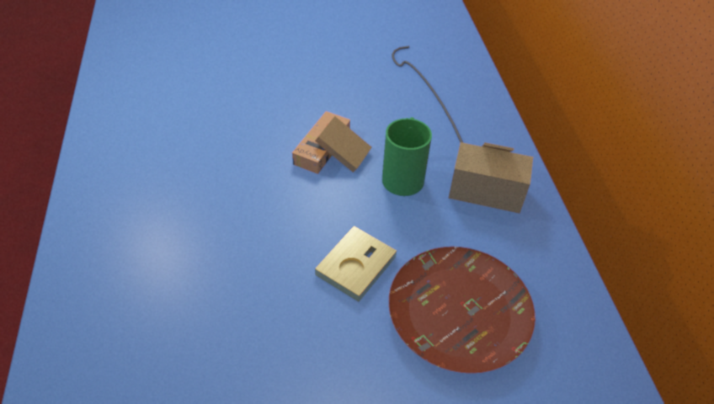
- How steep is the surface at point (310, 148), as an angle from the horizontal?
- approx. 0 degrees
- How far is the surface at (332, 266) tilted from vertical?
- approx. 90 degrees
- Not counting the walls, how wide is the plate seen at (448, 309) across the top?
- approx. 0.20 metres
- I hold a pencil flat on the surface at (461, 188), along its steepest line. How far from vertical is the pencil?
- approx. 0 degrees
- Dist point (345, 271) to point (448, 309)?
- approx. 0.16 metres
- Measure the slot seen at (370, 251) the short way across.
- approx. 0.01 metres
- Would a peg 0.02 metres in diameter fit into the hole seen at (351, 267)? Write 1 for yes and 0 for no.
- 1
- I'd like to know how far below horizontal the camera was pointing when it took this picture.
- approx. 49 degrees
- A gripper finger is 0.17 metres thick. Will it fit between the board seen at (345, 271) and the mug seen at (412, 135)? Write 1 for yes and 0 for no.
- 0
